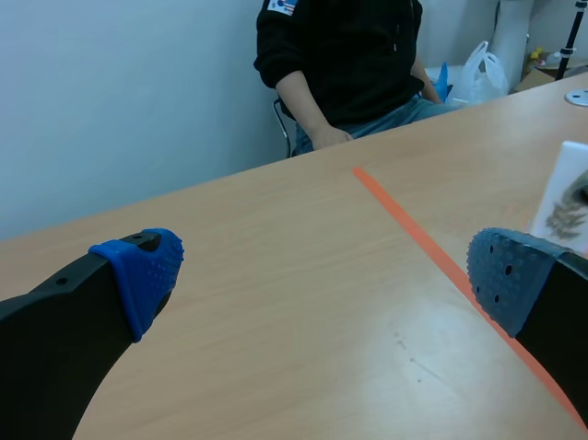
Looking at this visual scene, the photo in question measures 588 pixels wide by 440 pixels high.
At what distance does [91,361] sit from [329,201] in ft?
1.539

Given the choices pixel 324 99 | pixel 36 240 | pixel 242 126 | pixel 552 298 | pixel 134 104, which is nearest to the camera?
pixel 552 298

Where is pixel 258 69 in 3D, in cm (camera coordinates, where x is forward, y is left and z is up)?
(90.3, 8.8, 37.4)

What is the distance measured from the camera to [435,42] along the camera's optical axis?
7.754ft

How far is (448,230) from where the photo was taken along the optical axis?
0.446m

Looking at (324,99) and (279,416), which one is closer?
(279,416)

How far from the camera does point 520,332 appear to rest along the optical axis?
8.8cm

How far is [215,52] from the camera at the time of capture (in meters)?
0.915

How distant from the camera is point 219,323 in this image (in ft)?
1.277

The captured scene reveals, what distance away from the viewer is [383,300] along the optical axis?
38.1 cm

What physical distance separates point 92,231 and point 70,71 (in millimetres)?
415

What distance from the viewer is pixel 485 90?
1.778 meters

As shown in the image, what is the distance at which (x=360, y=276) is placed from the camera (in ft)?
1.345

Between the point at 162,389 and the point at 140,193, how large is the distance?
71.7 centimetres

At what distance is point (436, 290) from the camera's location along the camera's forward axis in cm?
38.0

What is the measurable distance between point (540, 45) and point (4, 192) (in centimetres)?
269.1

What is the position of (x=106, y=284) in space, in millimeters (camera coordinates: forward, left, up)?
(79, 41, -14)

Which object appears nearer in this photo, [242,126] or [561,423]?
[561,423]

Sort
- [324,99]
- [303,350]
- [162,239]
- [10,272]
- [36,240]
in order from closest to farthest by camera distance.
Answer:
[162,239] → [303,350] → [10,272] → [36,240] → [324,99]

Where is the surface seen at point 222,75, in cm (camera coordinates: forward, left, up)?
(95.2, 18.6, 37.7)

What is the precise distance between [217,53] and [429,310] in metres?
0.825

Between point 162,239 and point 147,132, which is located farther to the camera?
point 147,132

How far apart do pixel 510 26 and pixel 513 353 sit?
2245mm
